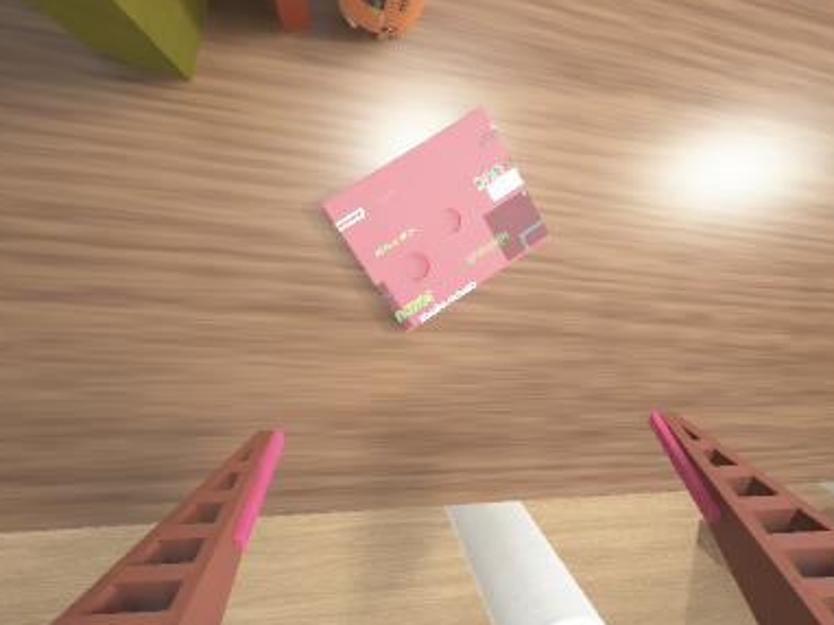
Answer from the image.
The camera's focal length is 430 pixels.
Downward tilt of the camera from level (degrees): 75°
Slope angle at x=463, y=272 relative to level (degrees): 0°
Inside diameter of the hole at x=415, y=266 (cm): 2 centimeters
